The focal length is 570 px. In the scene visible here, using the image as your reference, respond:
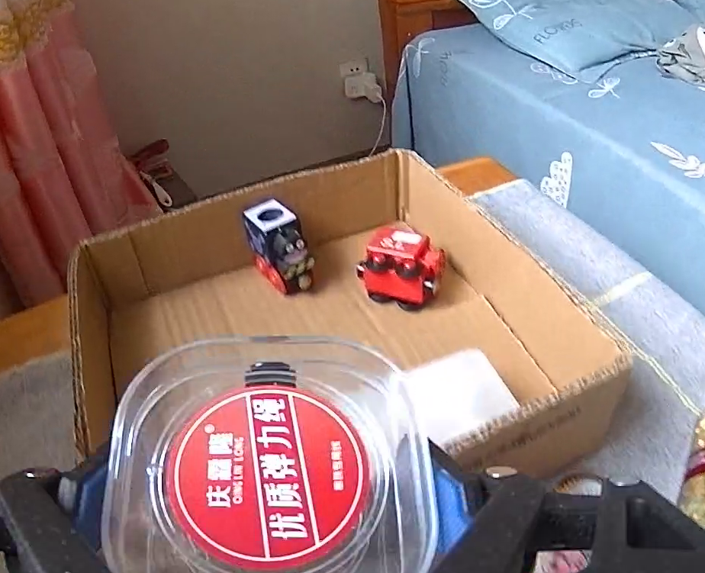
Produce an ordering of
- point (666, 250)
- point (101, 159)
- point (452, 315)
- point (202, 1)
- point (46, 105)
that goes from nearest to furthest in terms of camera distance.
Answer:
point (452, 315)
point (46, 105)
point (666, 250)
point (101, 159)
point (202, 1)

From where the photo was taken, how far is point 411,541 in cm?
11.0

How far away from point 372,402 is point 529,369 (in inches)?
8.52

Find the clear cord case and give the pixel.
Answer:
[268,474]

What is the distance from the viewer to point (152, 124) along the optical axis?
1.286 m

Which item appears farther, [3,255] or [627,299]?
[3,255]

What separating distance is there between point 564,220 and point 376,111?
1.160 m

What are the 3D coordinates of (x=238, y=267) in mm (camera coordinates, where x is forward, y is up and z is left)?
(414, 14, 84)

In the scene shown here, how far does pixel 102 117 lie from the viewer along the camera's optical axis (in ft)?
3.111

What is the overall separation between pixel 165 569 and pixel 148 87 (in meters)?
1.325

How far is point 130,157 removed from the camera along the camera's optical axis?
4.227ft

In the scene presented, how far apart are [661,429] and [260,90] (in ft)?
4.213

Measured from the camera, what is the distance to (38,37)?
0.596 m

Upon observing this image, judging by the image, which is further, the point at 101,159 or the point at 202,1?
the point at 202,1

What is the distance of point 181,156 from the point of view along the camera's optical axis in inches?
53.81

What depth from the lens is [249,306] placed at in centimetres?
38.2

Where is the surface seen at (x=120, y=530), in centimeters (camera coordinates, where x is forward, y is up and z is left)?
(10.1, -5.0, 4.6)

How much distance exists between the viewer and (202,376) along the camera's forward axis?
130 mm
